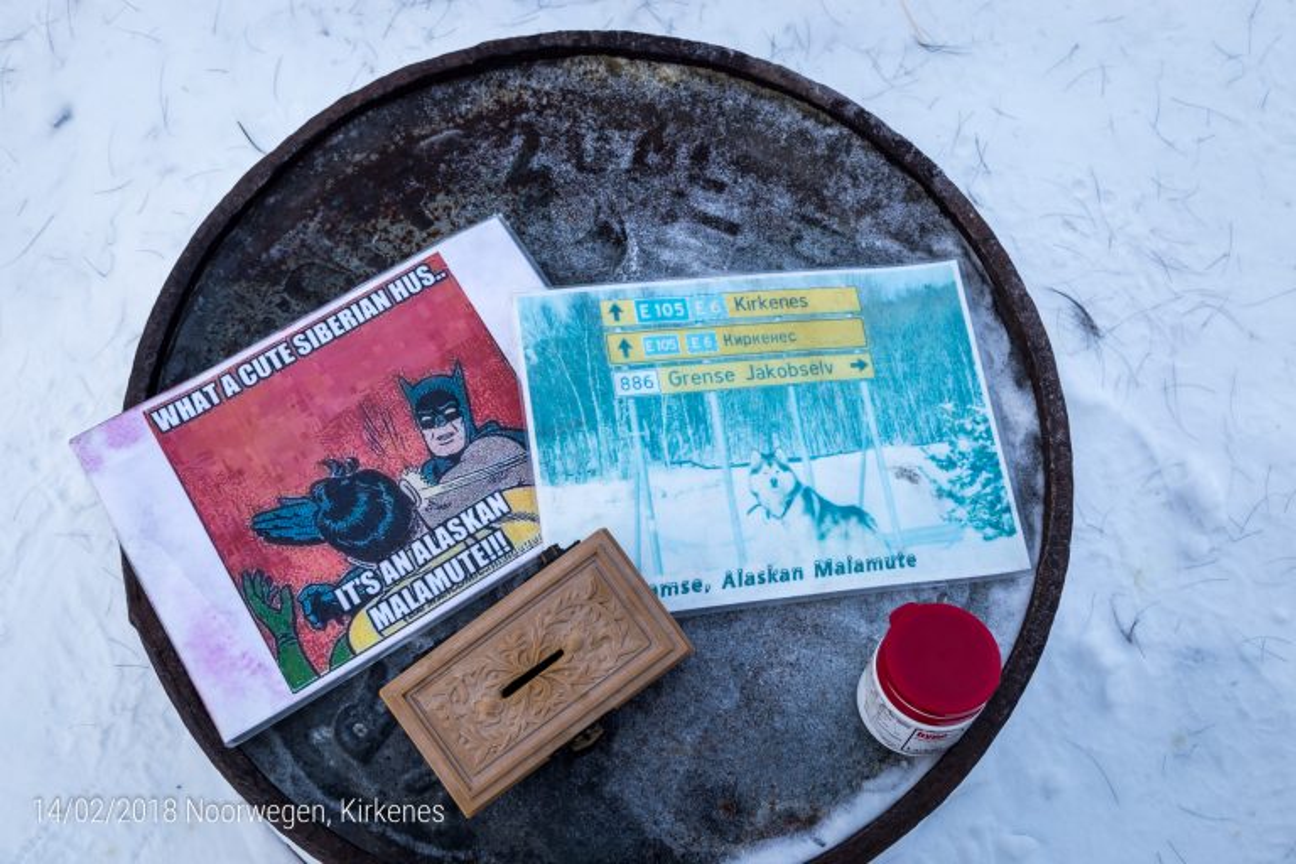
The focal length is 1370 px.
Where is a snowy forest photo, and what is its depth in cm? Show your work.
Position in the image: (773, 437)
Opposite edges: (534, 437), (993, 437)
Span in pixels = 993 − 534 = 459 px
Real span ≈ 29.1 cm
Distance = focal length × real span ÷ span in pixels = 1370 × 29.1 ÷ 459 = 86.9 cm
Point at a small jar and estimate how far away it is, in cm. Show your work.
Position in the image: (928, 677)
Opposite edges: (886, 746), (967, 613)
Span in pixels = √((967 − 886)² + (746 − 613)²) = 156 px
Real span ≈ 8.7 cm
Distance = focal length × real span ÷ span in pixels = 1370 × 8.7 ÷ 156 = 76.4 cm
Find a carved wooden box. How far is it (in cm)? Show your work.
Position in the image: (537, 672)
Opposite edges: (422, 753), (645, 588)
Span in pixels = √((645 − 422)² + (753 − 588)²) = 277 px
Real span ≈ 15.9 cm
Distance = focal length × real span ÷ span in pixels = 1370 × 15.9 ÷ 277 = 78.6 cm
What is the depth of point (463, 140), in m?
0.914
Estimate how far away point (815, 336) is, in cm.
89.2
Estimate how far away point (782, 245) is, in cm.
90.7
